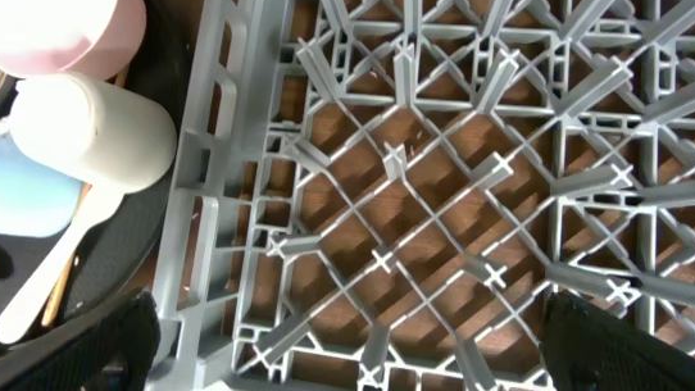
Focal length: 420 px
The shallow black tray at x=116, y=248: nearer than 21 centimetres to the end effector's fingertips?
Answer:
no
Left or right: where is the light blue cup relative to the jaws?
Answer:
left
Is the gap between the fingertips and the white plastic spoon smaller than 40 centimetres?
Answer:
yes
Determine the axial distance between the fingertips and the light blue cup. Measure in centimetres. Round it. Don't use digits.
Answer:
seventeen centimetres
